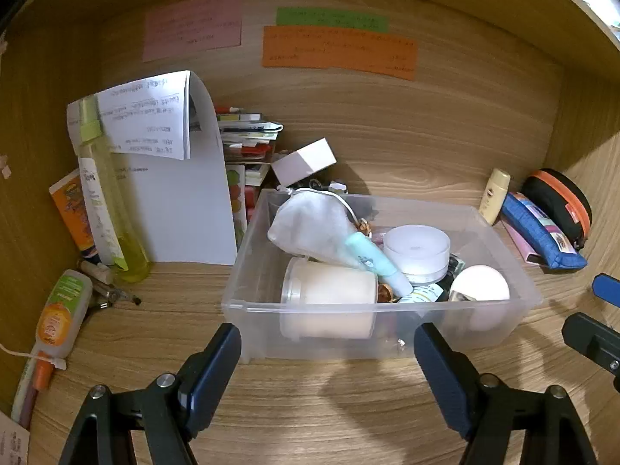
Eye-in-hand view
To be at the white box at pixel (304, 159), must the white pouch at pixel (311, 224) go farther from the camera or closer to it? farther
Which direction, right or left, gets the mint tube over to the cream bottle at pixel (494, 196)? right
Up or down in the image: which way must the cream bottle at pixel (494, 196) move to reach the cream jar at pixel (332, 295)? down
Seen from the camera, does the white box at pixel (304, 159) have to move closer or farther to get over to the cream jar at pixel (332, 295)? closer
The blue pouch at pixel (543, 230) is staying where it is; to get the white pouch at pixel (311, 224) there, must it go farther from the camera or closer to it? farther
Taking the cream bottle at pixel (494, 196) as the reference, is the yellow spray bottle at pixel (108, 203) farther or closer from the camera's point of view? closer
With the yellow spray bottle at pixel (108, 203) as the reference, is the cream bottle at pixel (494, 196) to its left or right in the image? right
